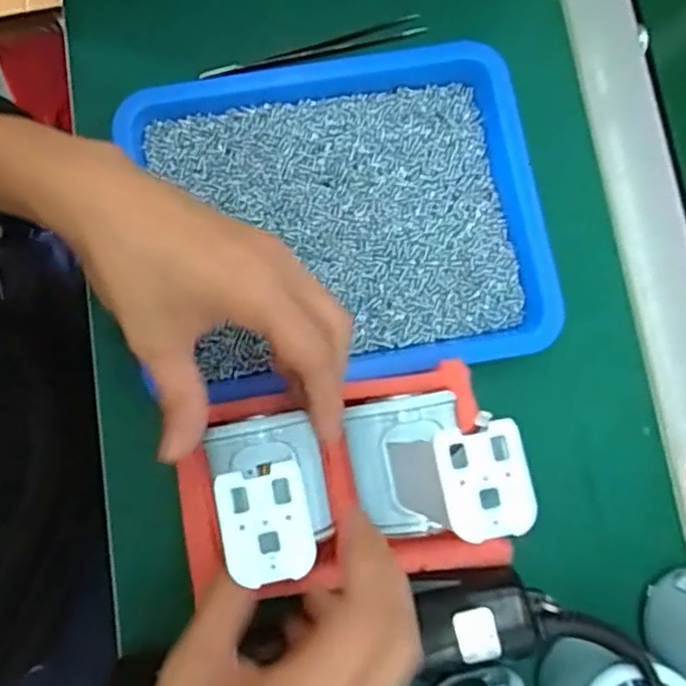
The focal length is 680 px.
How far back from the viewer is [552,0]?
41.3cm

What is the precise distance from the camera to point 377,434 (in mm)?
303

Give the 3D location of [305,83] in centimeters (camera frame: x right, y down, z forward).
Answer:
(-2.1, -14.4, 36.1)

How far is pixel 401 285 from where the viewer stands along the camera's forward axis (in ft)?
1.22

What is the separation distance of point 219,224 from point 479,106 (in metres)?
0.19

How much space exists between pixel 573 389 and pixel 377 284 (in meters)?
0.14

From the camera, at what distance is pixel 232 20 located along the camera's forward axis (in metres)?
0.39

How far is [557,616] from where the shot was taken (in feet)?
1.05

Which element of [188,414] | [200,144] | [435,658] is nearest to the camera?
[188,414]

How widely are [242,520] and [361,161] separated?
0.761 ft

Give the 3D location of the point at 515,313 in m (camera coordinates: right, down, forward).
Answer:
(0.091, -0.017, 0.368)

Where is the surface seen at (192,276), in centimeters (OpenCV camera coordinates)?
(-5.9, -2.6, 25.7)

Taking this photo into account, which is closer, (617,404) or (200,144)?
(200,144)

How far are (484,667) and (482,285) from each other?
0.19 meters

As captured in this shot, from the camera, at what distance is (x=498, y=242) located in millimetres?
371

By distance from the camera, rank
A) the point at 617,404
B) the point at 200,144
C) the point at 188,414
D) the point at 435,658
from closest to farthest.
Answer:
the point at 188,414 < the point at 435,658 < the point at 200,144 < the point at 617,404

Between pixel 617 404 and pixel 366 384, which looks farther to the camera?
pixel 617 404

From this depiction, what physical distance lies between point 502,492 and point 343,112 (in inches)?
9.52

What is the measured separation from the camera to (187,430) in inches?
10.84

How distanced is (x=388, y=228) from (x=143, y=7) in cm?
19.9

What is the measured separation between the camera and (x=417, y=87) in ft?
1.23

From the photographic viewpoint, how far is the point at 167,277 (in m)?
0.26

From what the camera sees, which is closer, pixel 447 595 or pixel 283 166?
pixel 447 595
